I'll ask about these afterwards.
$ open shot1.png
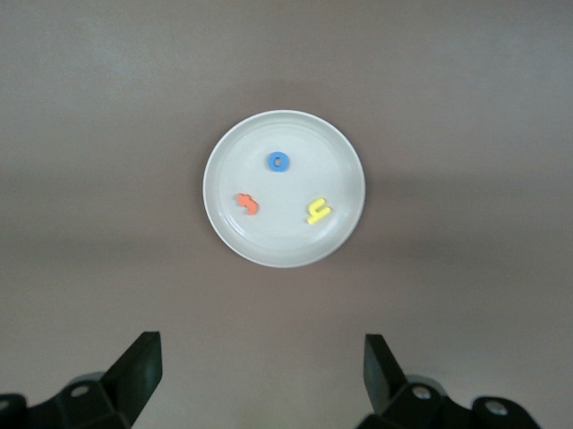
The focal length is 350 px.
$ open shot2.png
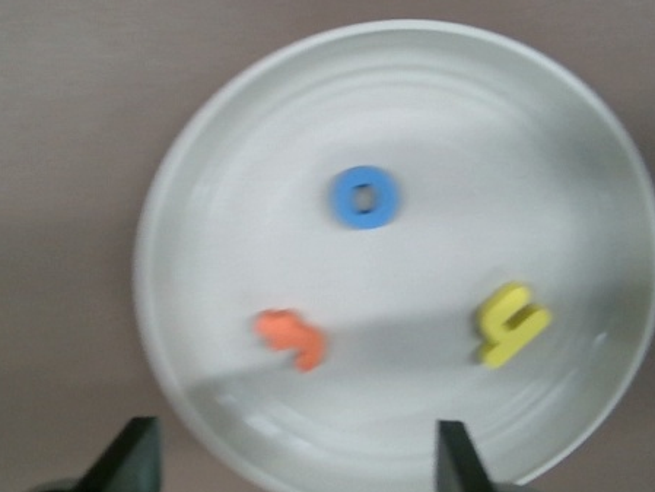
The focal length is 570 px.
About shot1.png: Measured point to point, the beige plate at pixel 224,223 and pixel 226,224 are 0.004 meters apart.
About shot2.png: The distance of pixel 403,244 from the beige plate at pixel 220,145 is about 0.083 meters.
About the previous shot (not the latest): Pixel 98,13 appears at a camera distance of 0.388 meters.
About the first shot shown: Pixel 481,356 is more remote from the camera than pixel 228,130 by 0.127 meters.
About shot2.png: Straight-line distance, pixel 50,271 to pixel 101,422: 0.074 meters.
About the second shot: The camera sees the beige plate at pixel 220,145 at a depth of 0.213 meters.
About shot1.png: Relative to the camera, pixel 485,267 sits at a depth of 0.486 meters.
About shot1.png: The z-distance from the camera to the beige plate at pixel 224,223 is 0.446 meters.
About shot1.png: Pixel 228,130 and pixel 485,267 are 0.397 meters apart.
